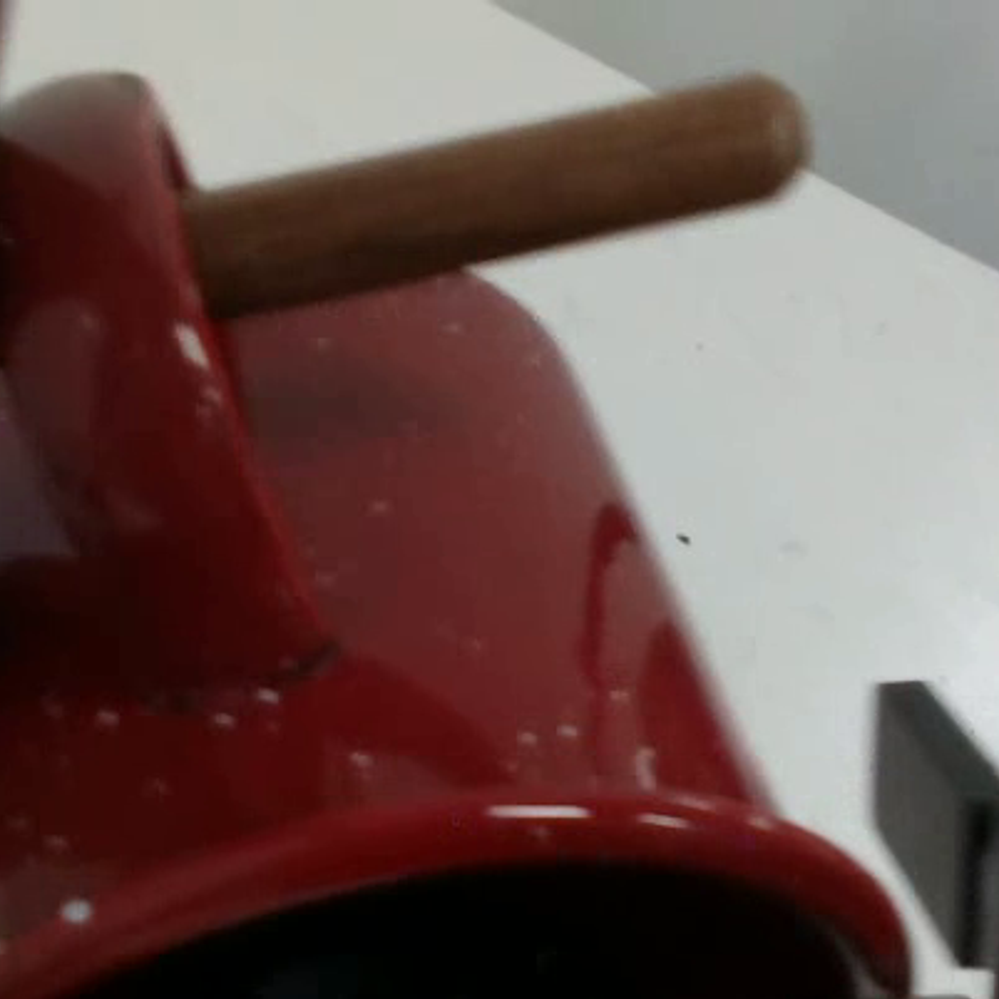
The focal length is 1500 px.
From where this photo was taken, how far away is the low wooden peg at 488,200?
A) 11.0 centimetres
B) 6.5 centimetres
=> A)
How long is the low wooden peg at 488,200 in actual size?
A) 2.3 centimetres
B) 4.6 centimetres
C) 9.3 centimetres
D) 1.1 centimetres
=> B)
